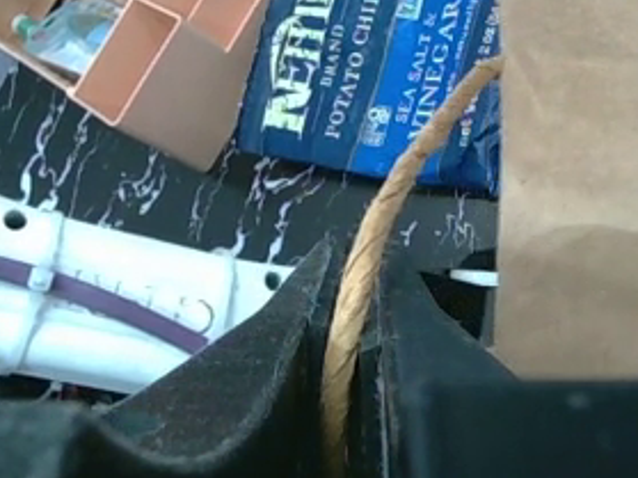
<question>Out of the spot at pixel x=78, y=3 and the spot at pixel x=213, y=396, which one is the farther away?</question>
<answer>the spot at pixel x=78, y=3</answer>
<question>dist the spot at pixel x=282, y=337 to the spot at pixel x=170, y=17? Use cm.</question>
<answer>53.1 centimetres</answer>
<question>Guess how far the spot at pixel x=341, y=65 is from the lens. Use cm.</question>
<answer>57.3 centimetres</answer>
